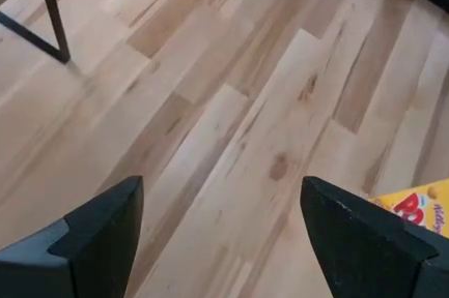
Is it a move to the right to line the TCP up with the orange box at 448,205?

Yes.

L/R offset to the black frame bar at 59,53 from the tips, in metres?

Left: 0.167 m.

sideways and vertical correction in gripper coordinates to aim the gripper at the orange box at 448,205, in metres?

Right: 0.205 m and down: 0.099 m.

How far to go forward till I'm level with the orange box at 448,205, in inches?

5.9 in.

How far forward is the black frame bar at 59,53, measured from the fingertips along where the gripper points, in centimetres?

29.3 cm.

